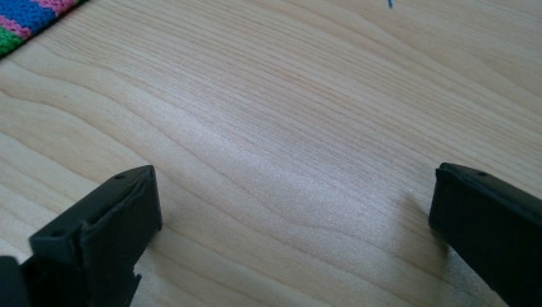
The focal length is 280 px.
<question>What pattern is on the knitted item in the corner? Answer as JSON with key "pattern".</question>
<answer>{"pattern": "stripes"}</answer>
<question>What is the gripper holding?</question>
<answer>Nothing</answer>
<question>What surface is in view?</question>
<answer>A light wood-grain tabletop</answer>
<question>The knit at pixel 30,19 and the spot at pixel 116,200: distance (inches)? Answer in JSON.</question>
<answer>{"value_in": 5.1}</answer>
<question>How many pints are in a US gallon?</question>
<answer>8 pints</answer>
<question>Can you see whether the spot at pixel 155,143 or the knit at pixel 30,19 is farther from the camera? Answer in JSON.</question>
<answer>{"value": "knit at pixel 30,19"}</answer>
